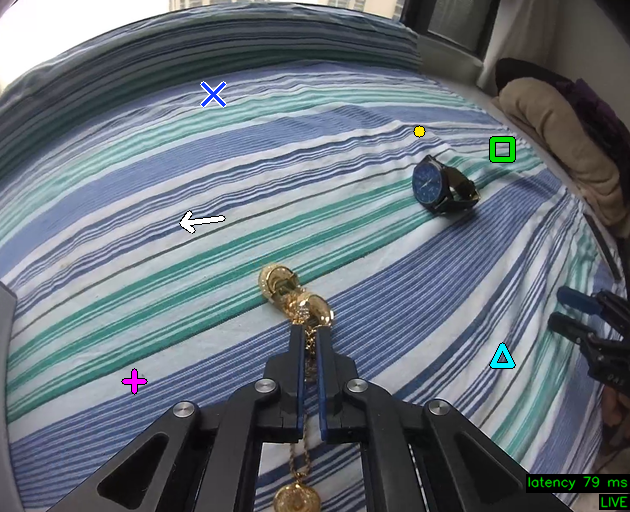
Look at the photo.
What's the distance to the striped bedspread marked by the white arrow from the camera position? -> 166 mm
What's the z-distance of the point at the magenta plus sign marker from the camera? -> 104 mm
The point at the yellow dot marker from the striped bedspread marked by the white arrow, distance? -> 287 mm
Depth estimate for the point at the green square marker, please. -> 350 mm
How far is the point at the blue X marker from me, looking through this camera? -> 291 mm
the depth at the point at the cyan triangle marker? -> 141 mm
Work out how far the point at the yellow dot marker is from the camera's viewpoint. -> 285 mm
